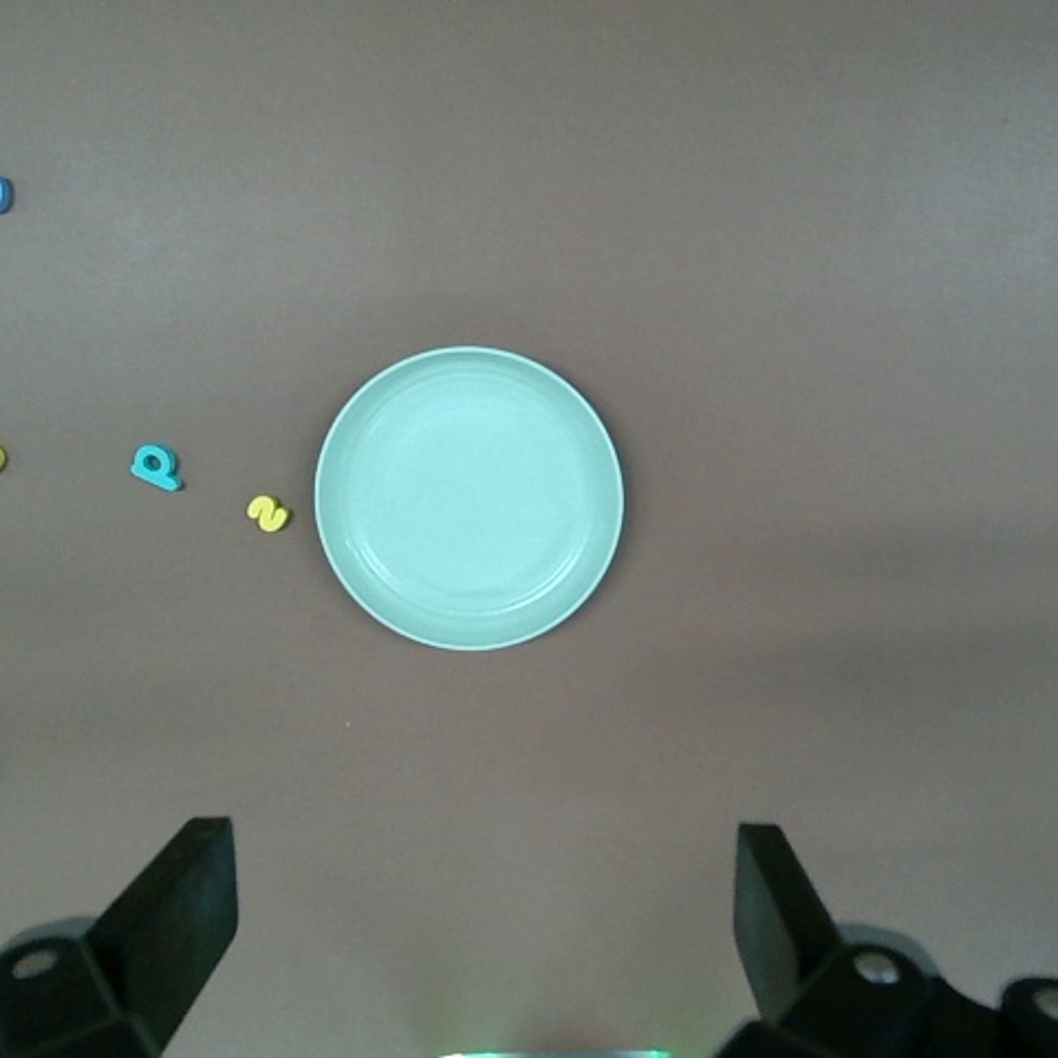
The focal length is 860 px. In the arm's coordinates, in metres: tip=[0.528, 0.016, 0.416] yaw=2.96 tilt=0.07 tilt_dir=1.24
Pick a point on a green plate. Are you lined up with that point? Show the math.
Green plate: at (468, 483)
Spot straight below the gripper: (533, 510)
Offset right in the image ≈ -0.043 m
Offset up in the image ≈ 0.019 m
Image right, in the arm's axes = (cos(yaw), sin(yaw)) = (cos(2.96), sin(2.96)) = (-0.984, 0.181)
Image up, in the arm's axes = (-sin(yaw), cos(yaw)) = (-0.181, -0.984)
Move = offset right · image right + offset up · image up = -0.043 · (-0.984, 0.181) + 0.019 · (-0.181, -0.984) = (0.039, -0.026) m
New position = tip + move = (0.528, 0.016) + (0.039, -0.026) = (0.567, -0.010) m
Distance to move = √(0.039² + (-0.026)²) = 0.047 m
Lined up (within 0.02 m)? 0.047 ≥ 0.02, so no
